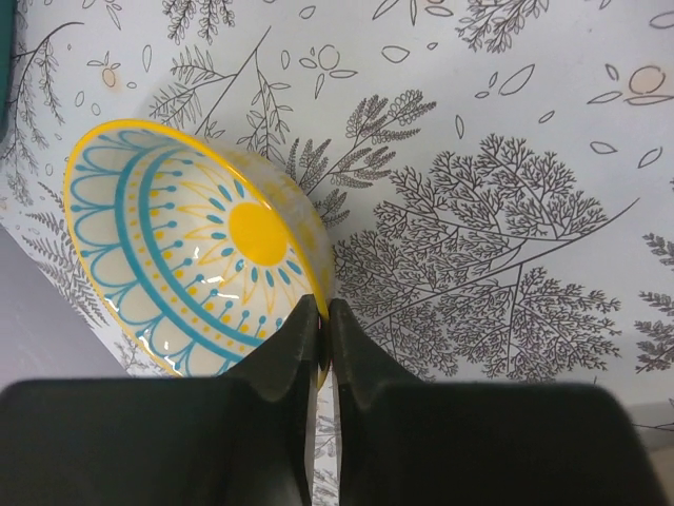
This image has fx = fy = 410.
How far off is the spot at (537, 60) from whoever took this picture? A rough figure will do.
About 12 centimeters.

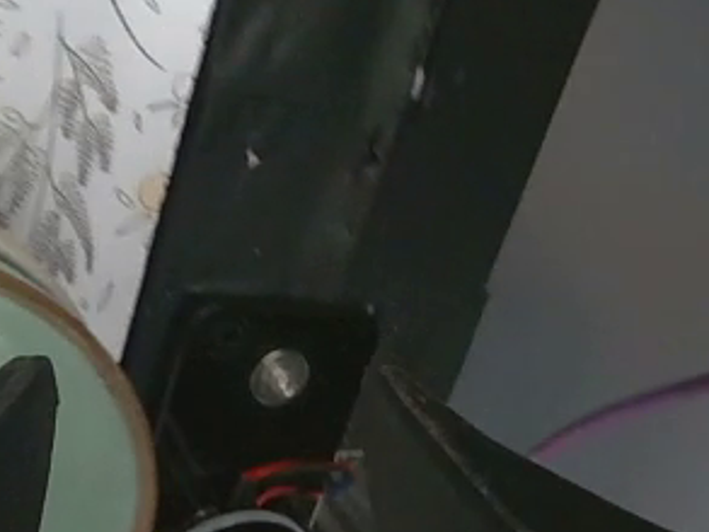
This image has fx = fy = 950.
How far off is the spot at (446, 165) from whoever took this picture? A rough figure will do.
About 30 centimeters.

